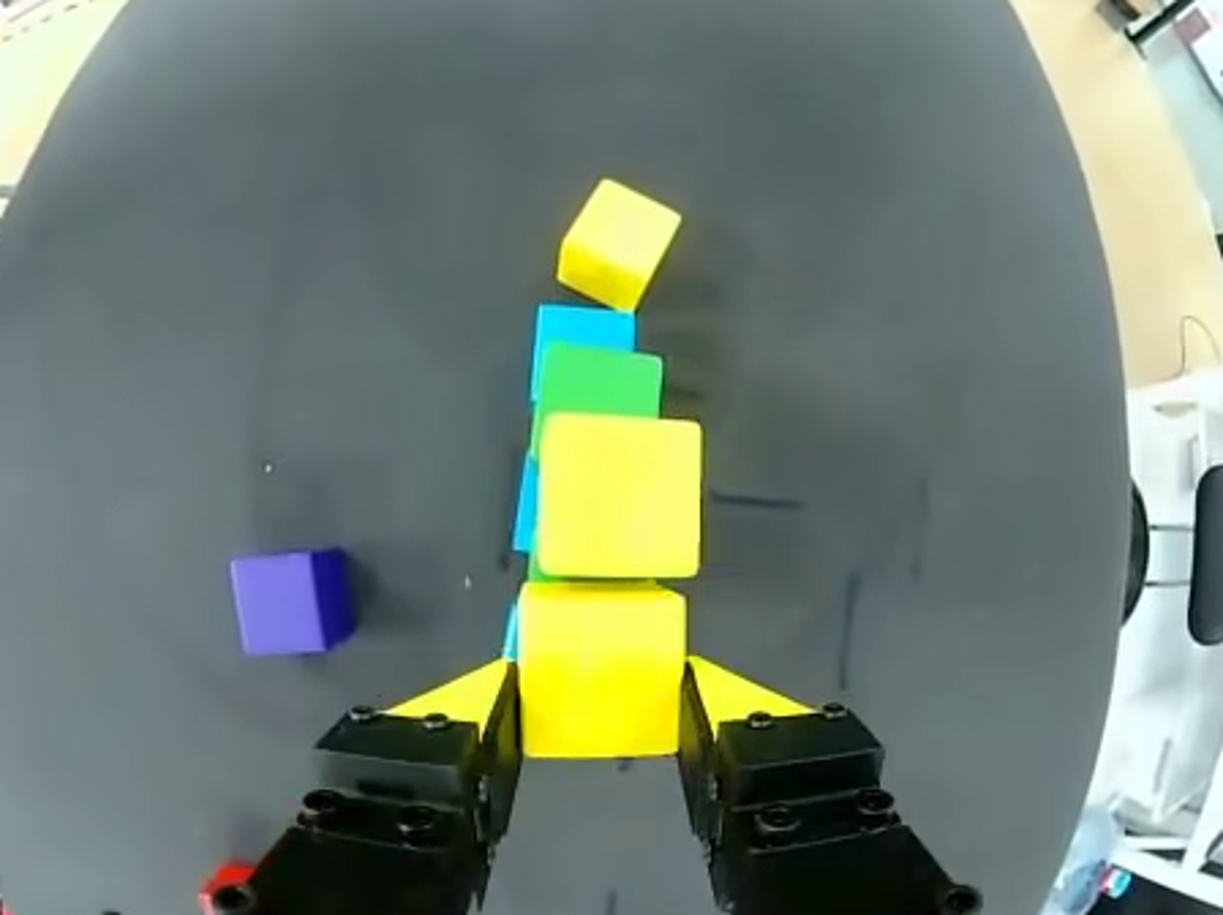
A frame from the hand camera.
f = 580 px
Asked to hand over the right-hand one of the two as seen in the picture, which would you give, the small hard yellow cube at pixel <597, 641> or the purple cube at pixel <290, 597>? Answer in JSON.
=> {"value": "the small hard yellow cube"}
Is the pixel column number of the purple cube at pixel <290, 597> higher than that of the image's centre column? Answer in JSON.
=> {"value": "no"}
